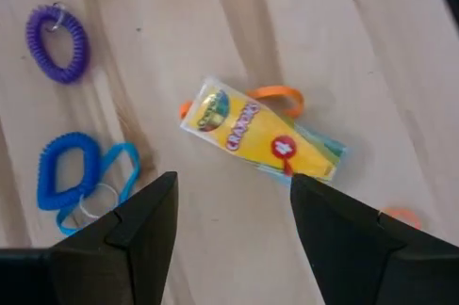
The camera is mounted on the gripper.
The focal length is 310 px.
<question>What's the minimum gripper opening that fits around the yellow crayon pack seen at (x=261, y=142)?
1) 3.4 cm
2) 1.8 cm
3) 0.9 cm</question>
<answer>1</answer>
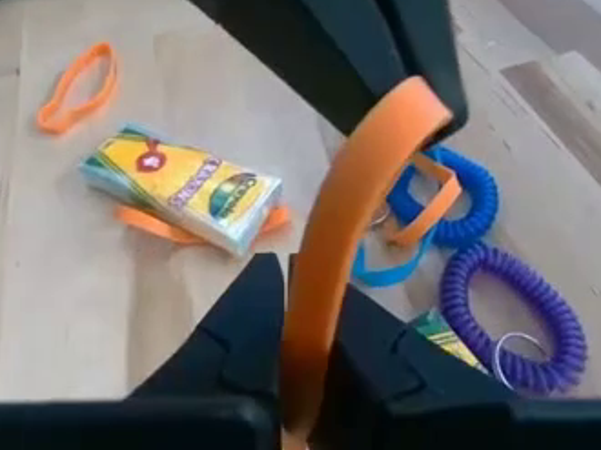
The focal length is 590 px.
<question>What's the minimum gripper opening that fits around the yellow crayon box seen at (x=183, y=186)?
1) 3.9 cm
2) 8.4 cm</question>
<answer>1</answer>
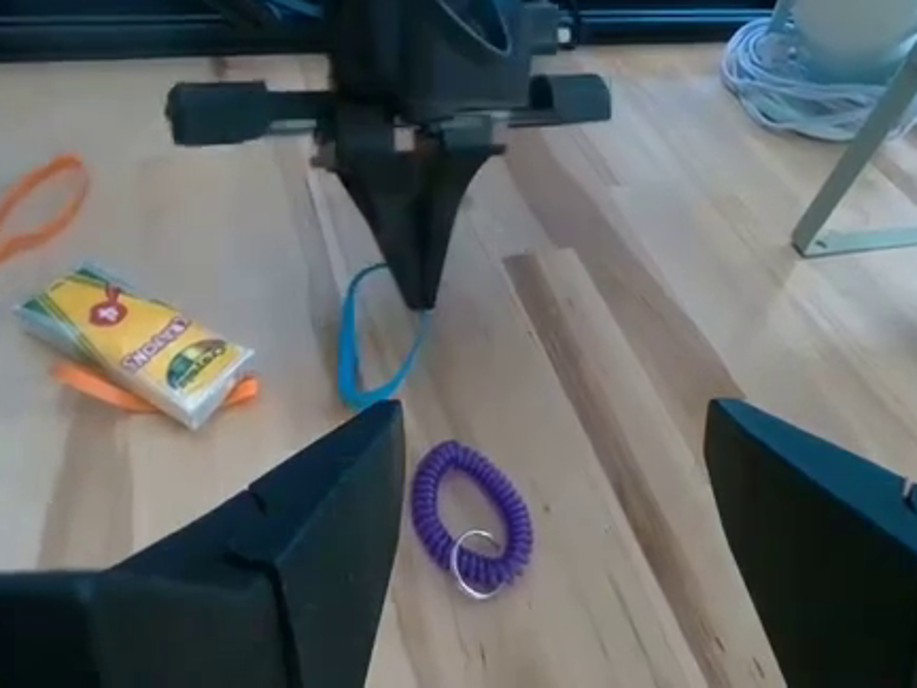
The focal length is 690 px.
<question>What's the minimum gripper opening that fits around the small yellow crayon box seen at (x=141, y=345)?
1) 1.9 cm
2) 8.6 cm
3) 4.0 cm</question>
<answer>3</answer>
